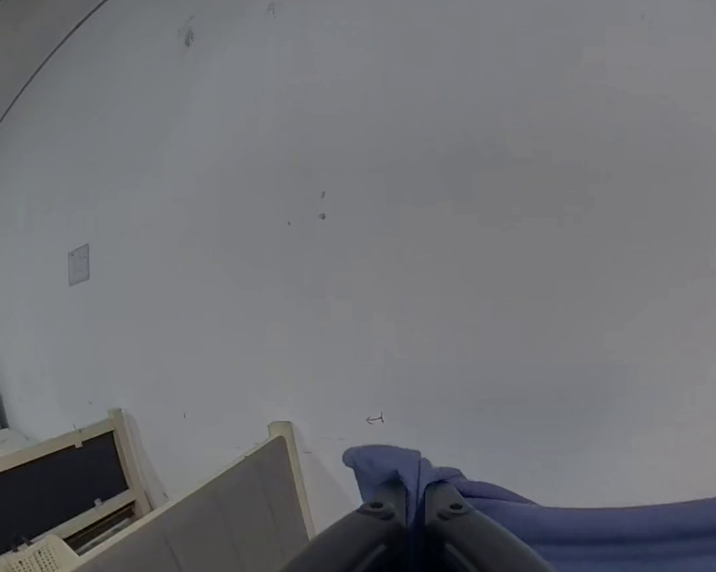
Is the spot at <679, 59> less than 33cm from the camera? No
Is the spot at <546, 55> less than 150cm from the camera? Yes
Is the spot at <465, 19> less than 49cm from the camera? No
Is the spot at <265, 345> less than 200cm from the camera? Yes
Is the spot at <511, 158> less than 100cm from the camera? Yes
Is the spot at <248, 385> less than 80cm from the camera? No
